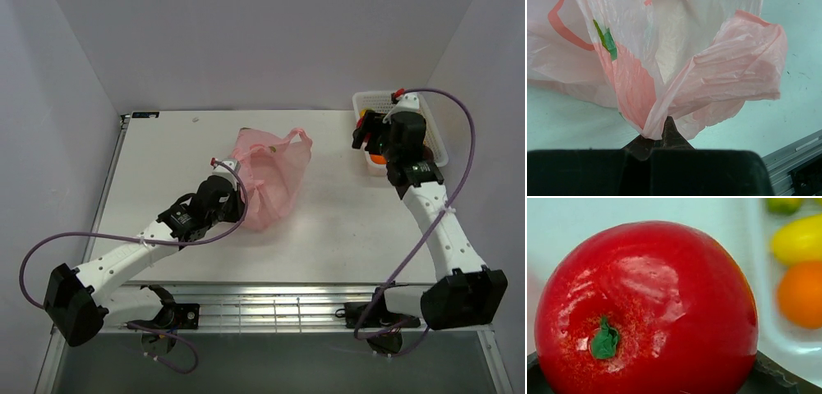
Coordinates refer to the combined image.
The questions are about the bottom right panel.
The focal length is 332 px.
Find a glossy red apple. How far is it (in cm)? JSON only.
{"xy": [646, 326], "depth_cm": 9.1}
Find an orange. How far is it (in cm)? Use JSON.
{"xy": [813, 293], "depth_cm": 34.6}
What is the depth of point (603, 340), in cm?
9.1
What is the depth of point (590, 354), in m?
0.093
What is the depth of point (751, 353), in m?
0.110
